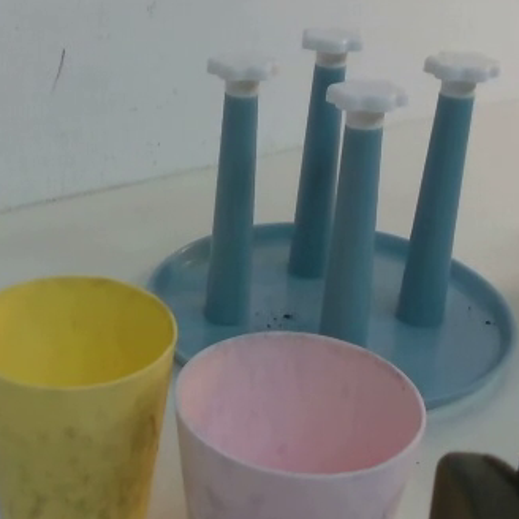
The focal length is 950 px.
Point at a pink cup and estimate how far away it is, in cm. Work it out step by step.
Pixel: (296, 481)
Edges: (185, 490), (402, 490)
Size in the image = 402 − 185 = 217 px
Actual size ≈ 6.6 cm
Distance = focal length × actual size / size in the image = 950 × 6.6 / 217 = 28.9 cm
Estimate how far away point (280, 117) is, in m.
0.710
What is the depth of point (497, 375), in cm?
46.8
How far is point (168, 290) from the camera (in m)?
0.540
